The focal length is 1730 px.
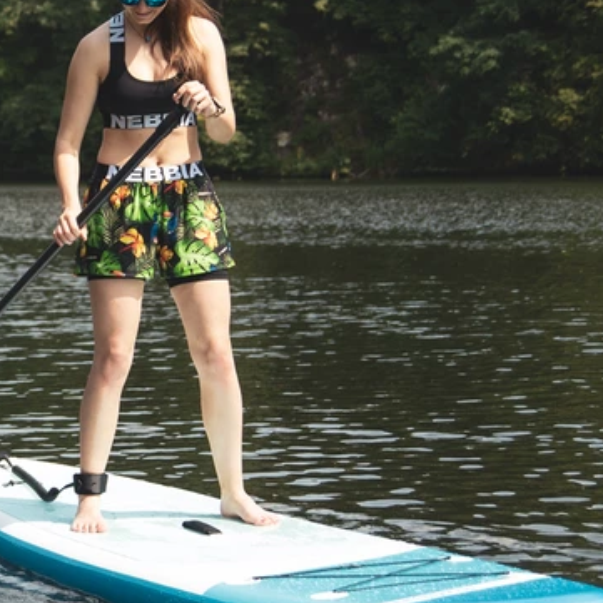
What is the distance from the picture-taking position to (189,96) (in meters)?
6.06

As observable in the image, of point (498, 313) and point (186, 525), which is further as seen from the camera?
point (498, 313)

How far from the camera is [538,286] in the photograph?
18.6 meters

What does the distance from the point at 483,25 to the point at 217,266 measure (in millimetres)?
49338

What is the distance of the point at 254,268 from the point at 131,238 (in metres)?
15.8

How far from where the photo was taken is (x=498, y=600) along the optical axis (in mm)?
5007

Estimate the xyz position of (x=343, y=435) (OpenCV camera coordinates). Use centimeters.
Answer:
(24, 76, 981)

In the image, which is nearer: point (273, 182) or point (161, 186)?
point (161, 186)

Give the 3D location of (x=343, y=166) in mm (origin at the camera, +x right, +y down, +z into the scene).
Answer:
(1393, -4530, 58063)

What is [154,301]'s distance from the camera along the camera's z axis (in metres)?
18.7

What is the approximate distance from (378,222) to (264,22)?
30538 mm

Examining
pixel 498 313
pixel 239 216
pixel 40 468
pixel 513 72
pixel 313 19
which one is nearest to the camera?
pixel 40 468

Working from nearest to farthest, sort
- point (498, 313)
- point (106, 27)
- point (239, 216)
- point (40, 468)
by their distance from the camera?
point (106, 27) → point (40, 468) → point (498, 313) → point (239, 216)

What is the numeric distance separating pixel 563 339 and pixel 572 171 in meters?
40.8

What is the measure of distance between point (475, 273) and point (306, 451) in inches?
447

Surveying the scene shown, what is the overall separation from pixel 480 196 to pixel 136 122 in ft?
114

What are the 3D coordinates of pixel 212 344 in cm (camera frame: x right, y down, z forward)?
(-33, 16, 640)

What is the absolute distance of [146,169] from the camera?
633 cm

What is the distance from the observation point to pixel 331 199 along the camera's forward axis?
137ft

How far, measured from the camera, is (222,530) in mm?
6300

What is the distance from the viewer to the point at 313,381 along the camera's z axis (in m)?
12.0

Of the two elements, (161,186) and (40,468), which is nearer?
(161,186)

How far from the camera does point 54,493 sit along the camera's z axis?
703cm
